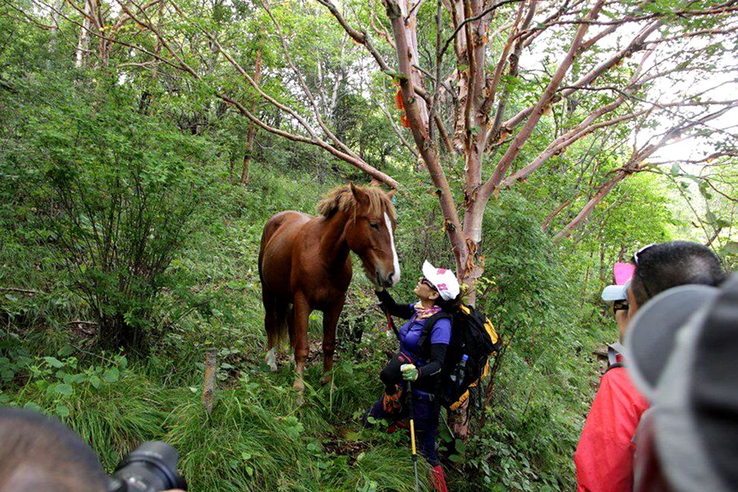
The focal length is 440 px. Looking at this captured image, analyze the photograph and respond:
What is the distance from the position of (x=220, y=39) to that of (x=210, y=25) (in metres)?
4.02

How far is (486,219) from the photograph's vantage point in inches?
189

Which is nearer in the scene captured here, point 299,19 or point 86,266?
point 86,266

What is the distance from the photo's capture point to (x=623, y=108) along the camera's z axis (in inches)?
325

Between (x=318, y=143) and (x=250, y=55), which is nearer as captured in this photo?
(x=318, y=143)

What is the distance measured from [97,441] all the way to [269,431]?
1230 mm

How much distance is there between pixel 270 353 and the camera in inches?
212

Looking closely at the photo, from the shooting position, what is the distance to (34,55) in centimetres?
604

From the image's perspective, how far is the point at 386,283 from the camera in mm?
4177

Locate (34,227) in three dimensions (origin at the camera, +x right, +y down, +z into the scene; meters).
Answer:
(-3.04, -0.17, 4.00)

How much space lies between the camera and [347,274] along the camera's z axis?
4.84 m

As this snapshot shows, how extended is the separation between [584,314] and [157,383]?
389 inches

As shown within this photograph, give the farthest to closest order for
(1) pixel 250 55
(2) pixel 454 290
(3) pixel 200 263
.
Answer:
(1) pixel 250 55 → (3) pixel 200 263 → (2) pixel 454 290

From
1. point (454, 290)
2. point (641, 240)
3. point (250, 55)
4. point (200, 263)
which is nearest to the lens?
point (454, 290)

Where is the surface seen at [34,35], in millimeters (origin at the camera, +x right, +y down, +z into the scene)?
(-5161, -3244, 6782)

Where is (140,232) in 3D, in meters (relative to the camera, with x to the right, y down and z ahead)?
(-2.16, -0.13, 4.16)

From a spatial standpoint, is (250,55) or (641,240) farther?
(641,240)

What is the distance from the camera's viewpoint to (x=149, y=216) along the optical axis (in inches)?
163

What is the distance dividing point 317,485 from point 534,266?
2778 millimetres

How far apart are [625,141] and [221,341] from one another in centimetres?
761

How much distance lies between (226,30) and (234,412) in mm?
8659

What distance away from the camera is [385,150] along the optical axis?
18.1m

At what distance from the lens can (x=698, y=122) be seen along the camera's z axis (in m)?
3.49
